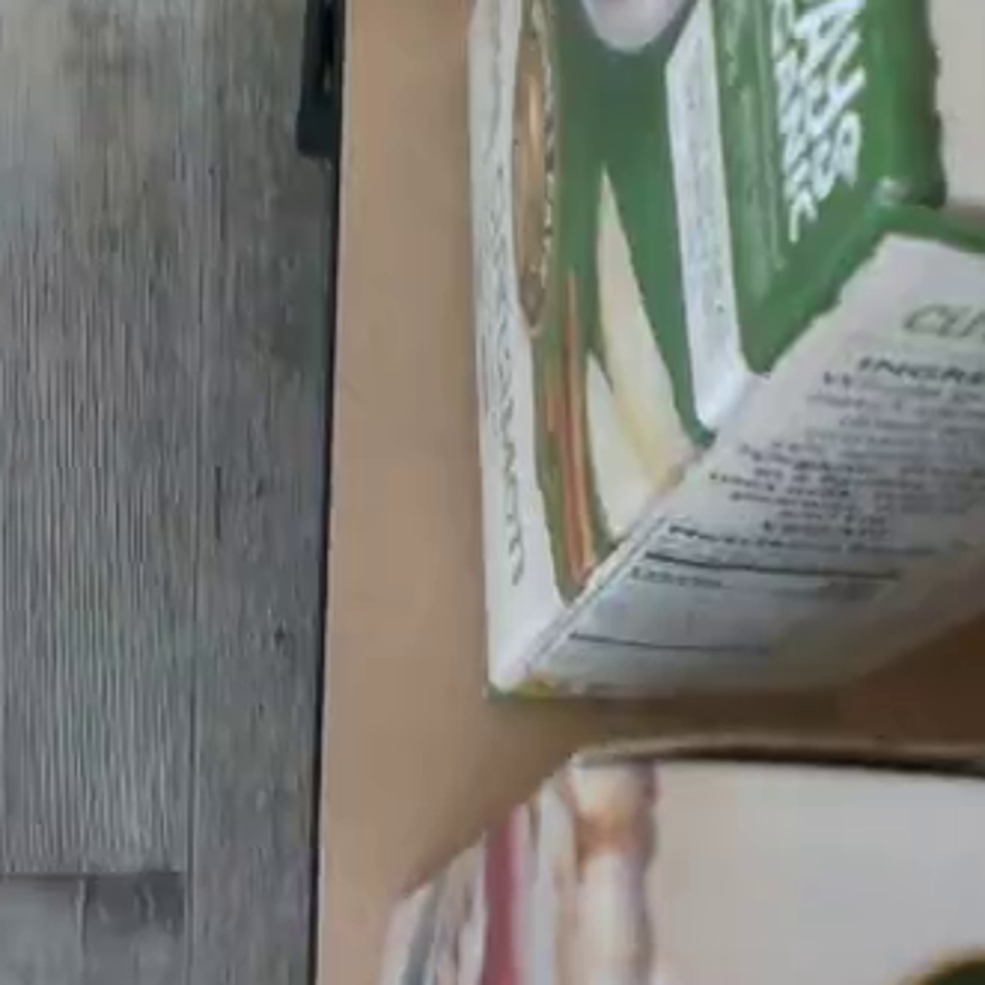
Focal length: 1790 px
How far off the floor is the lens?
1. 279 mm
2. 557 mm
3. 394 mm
3.
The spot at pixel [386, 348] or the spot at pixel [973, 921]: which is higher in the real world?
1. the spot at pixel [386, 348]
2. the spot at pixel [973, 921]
2.
